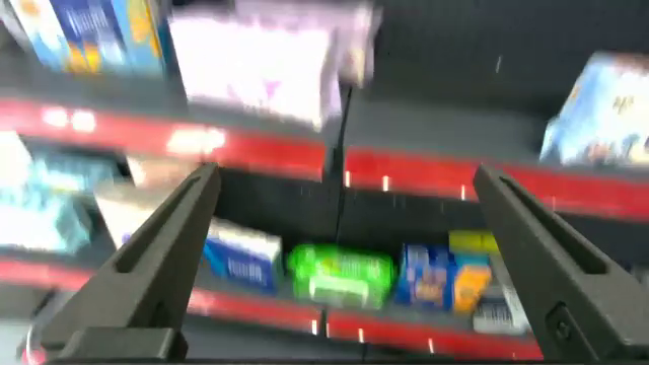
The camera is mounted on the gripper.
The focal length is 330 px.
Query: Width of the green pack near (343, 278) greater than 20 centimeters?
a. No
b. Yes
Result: a. No
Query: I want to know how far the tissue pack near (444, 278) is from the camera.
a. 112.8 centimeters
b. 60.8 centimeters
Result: b. 60.8 centimeters
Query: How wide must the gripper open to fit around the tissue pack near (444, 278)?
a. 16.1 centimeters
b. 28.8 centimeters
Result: a. 16.1 centimeters
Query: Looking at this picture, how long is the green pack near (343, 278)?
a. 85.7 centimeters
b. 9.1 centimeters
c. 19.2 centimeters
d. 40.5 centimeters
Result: c. 19.2 centimeters
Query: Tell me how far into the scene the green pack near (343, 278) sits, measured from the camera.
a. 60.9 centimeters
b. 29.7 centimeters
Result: a. 60.9 centimeters
